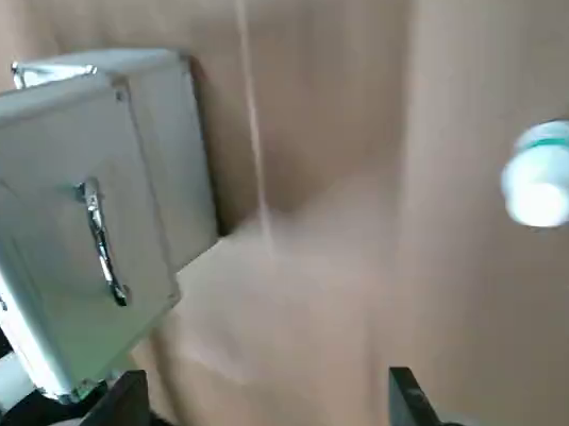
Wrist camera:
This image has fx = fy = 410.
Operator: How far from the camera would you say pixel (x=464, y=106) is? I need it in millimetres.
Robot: The depth is 324 mm.
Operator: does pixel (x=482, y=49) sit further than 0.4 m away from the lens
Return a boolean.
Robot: False
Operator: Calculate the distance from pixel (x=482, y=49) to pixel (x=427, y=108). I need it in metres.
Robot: ~0.059 m
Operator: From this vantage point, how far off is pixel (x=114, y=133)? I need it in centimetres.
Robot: Looks like 38.2 cm.
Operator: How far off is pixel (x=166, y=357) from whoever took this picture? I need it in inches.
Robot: It's roughly 33.8 in from the lens.
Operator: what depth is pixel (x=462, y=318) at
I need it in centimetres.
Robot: Depth: 40.8 cm.
